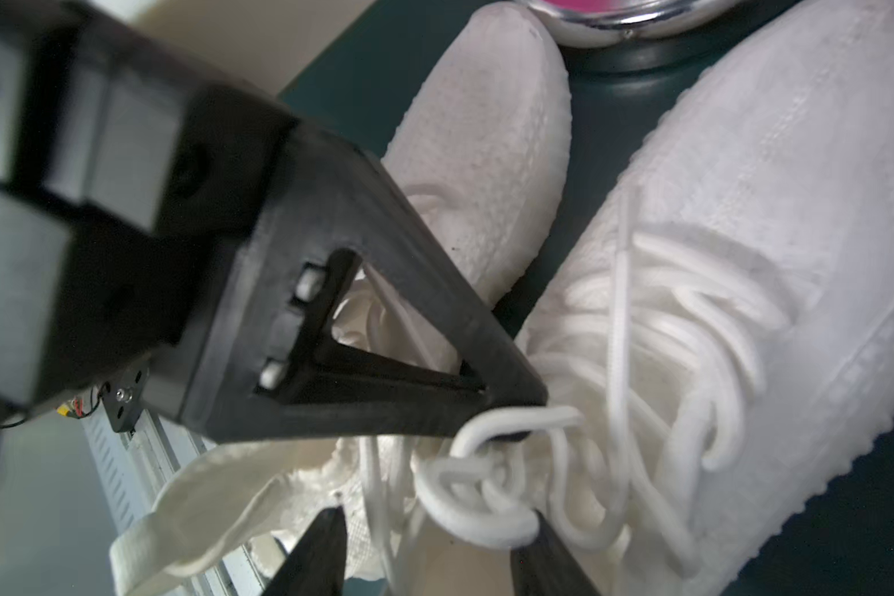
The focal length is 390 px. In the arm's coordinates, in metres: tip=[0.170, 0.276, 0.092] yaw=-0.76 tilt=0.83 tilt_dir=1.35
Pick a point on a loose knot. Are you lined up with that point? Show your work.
Loose knot: at (484, 489)
Spot straight below the gripper: (429, 529)
Error right in the image ≈ 0.017 m
Error up in the image ≈ 0.011 m
Image right, in the arm's axes = (cos(yaw), sin(yaw)) = (cos(-0.76), sin(-0.76)) = (0.725, -0.689)
Image up, in the arm's axes = (-sin(yaw), cos(yaw)) = (0.689, 0.725)
Move = error right × image right + error up × image up = 0.017 × (0.725, -0.689) + 0.011 × (0.689, 0.725) = (0.020, -0.004) m
Target = tip + move = (0.170, 0.276) + (0.020, -0.004) = (0.190, 0.272) m
Length of the move = √(0.020² + (-0.004)²) = 0.02040 m
Lined up (within 0.02 m)? 0.02040 ≥ 0.02, so no
